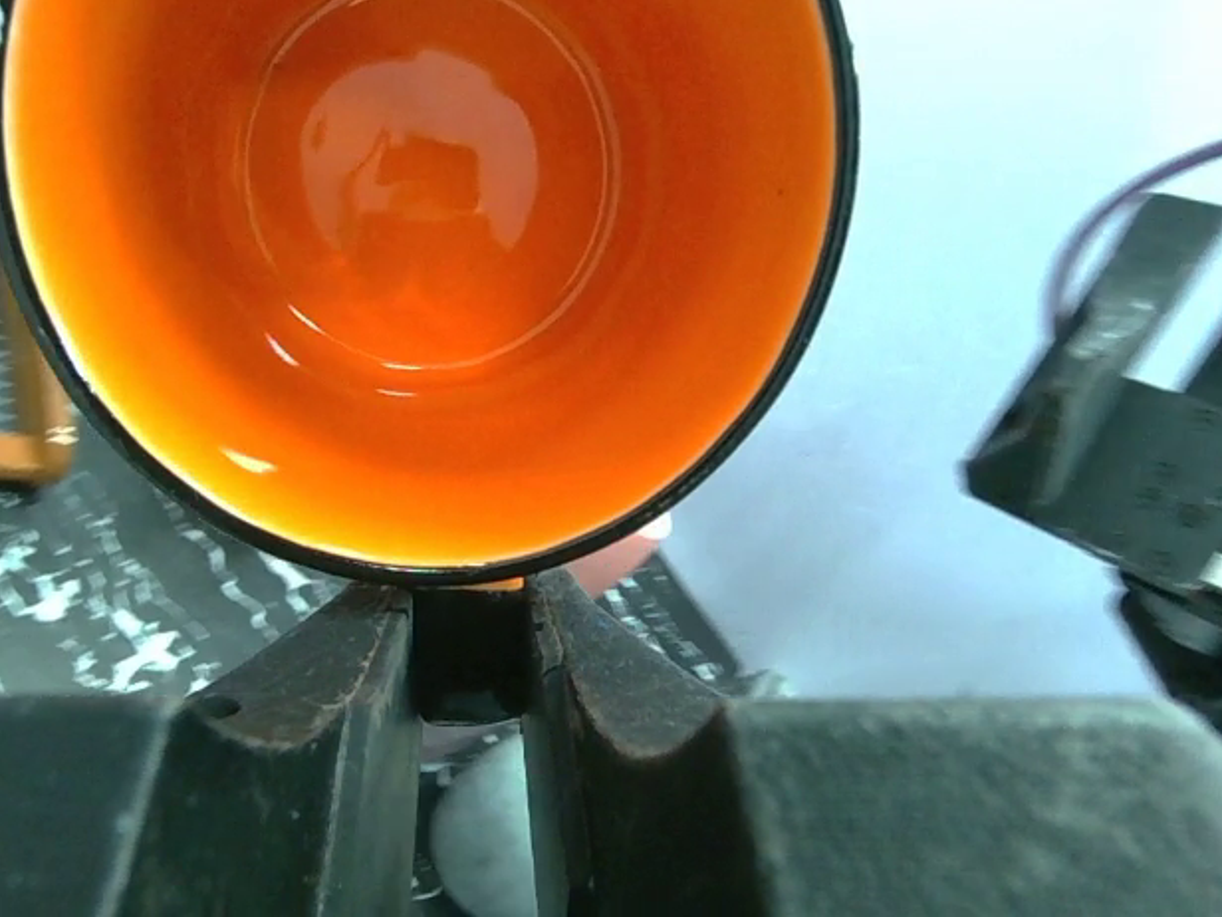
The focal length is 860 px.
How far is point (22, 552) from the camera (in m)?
0.398
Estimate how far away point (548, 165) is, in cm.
13.4
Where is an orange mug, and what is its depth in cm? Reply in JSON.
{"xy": [421, 211], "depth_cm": 13.8}
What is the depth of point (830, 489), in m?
0.750
